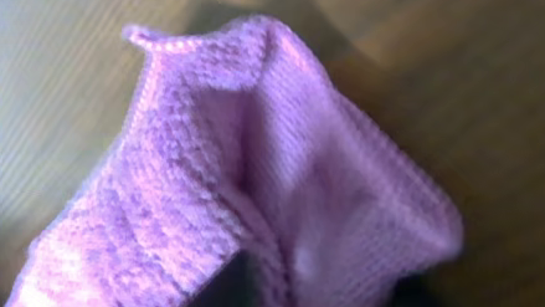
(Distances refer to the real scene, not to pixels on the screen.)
point-to-point distance point x=102, y=226–point x=73, y=247:
0.016 metres
point-to-point distance point x=320, y=211–point x=45, y=199:
0.171 metres
point-to-point distance point x=97, y=78–point x=91, y=175:
0.042 metres
